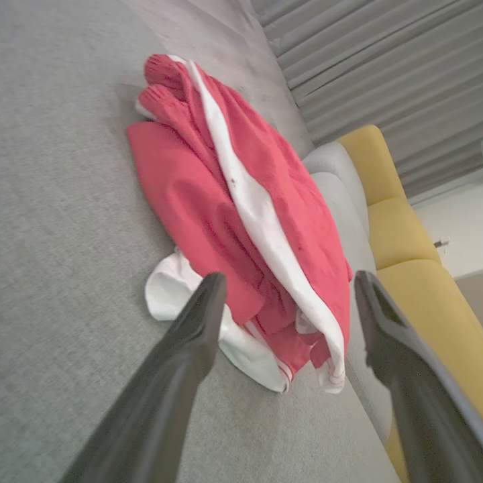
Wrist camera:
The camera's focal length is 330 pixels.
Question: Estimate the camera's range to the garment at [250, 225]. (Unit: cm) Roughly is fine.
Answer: Around 23 centimetres.

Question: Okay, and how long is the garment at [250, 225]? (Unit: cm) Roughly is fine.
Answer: Around 26 centimetres.

